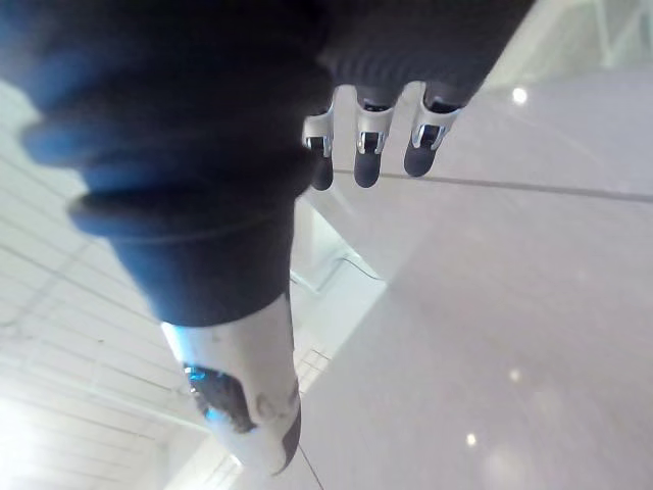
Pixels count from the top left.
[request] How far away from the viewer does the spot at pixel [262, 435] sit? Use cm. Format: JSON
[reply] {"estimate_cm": 8.8}
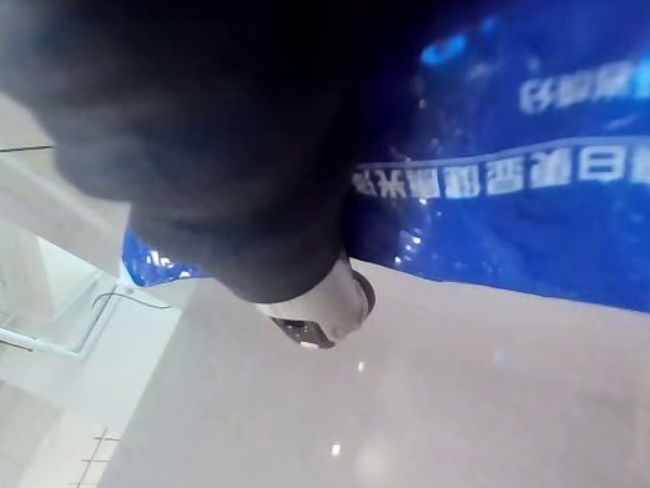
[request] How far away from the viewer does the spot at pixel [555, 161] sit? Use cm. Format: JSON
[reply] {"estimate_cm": 6.1}
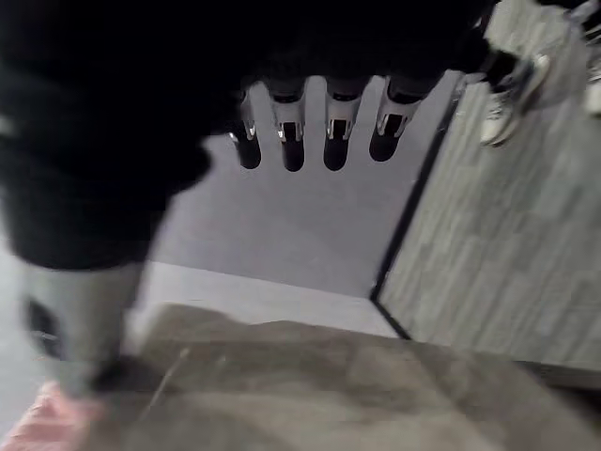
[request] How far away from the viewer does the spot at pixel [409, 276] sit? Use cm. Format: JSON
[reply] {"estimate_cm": 129.5}
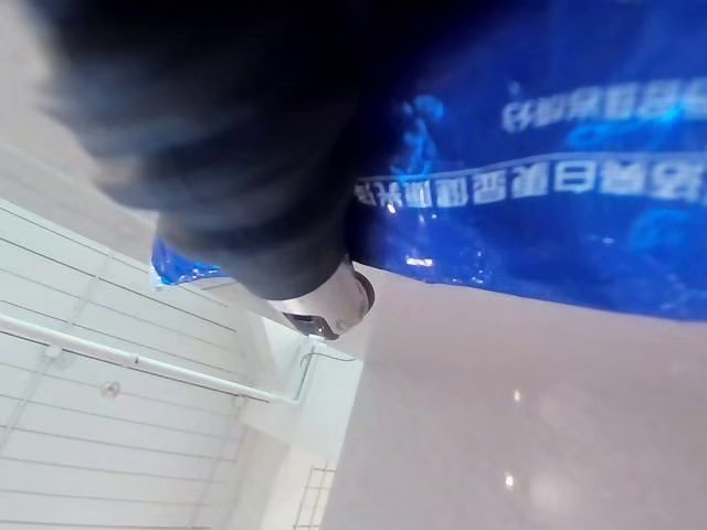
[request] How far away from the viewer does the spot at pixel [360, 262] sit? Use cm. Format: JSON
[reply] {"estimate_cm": 9.3}
